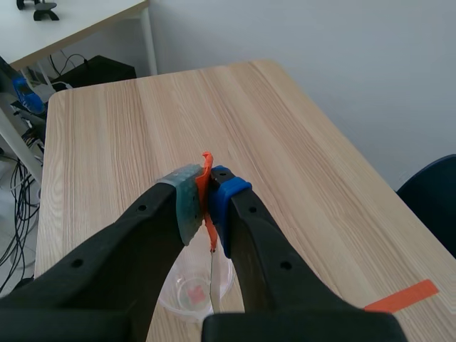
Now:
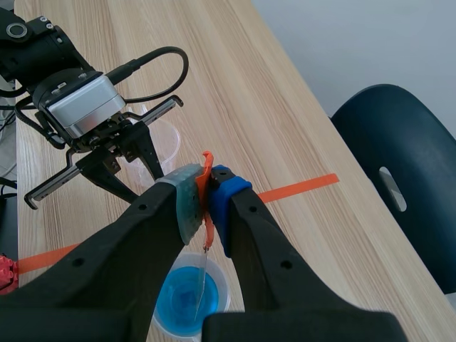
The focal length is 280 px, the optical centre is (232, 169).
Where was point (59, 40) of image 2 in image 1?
moved
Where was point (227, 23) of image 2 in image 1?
[264, 97]
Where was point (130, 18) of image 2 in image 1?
[161, 103]
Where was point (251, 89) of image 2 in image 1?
[301, 172]
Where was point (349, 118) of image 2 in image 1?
[423, 195]
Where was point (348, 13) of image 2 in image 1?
[390, 72]
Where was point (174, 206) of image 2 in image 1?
on the gripper
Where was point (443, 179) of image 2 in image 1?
out of view
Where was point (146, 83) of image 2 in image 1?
hidden
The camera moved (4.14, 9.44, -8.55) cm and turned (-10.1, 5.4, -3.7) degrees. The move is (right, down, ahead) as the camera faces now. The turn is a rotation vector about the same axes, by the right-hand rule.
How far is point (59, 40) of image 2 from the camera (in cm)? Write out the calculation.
Match in image 1: it moved, so can't triangulate
Depth ≈ 24.9 cm
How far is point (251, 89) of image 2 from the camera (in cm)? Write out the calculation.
Match in image 1: (301, 172)
Lens distortion: small
Corrected for the turn = (301, 172) rotated by (10.1, -5.4, 3.7) degrees = (275, 126)
Disparity in y = 126 − 89 = 37 px
Pixels from centre = 126 − 169 = -43 px
Depth = (focal length × move down − pixels from centre × move ahead) / disparity = (280 × 9.44 − (-43) × (-8.55)) / 37 = (2643.2 − 367.65) / 37 = 2275.55 / 37 = 61.5 cm
